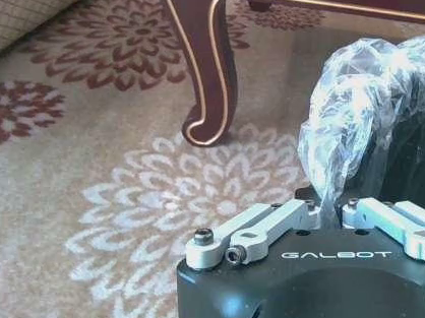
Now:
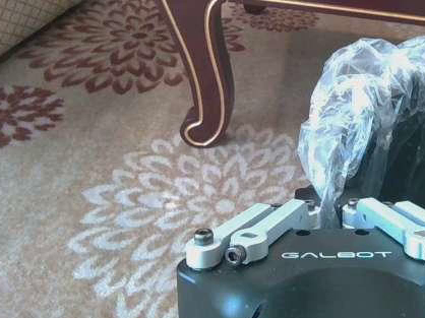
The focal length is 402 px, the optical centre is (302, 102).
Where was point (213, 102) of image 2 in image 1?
[216, 100]
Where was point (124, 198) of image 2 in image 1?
[124, 198]
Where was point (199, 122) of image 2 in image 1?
[202, 121]
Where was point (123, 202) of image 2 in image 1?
[123, 202]
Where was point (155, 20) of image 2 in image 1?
[158, 16]
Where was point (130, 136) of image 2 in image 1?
[131, 134]
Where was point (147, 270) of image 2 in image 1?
[146, 273]
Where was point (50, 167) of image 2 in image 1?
[49, 164]
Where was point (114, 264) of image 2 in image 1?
[112, 266]
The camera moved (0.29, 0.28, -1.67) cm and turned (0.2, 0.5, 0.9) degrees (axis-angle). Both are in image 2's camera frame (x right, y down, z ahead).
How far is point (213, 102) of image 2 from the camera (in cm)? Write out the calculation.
In image 1: (216, 100)
Lens distortion: small
Without the rotation = (216, 100) rotated by (-0.2, -0.5, -0.9) degrees = (212, 103)
Parallax in x = 212 − 213 = -1 px, too small to triangulate
Estimated depth ≈ 71.3 cm
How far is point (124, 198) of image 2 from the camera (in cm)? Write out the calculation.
In image 1: (124, 198)
Lens distortion: small
Without the rotation = (124, 198) rotated by (-0.2, -0.5, -0.9) degrees = (121, 203)
Parallax in y = 203 − 198 = 5 px, too small to triangulate
Estimated depth ≈ 65.3 cm
